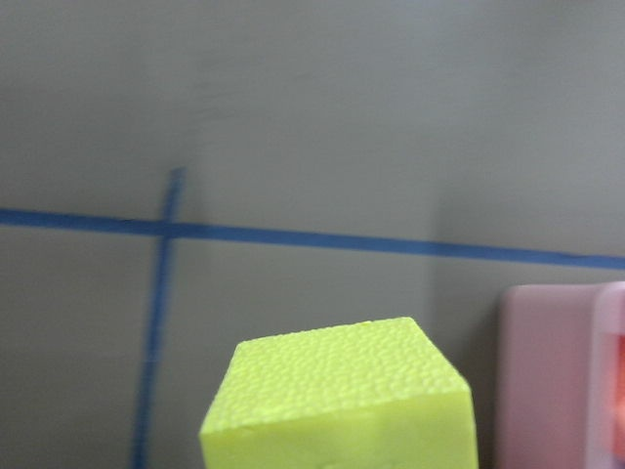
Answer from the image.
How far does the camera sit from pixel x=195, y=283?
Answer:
12.6 inches
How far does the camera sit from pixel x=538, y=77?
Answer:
14.8 inches
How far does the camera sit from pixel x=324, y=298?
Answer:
13.2 inches
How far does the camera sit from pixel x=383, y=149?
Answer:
13.7 inches
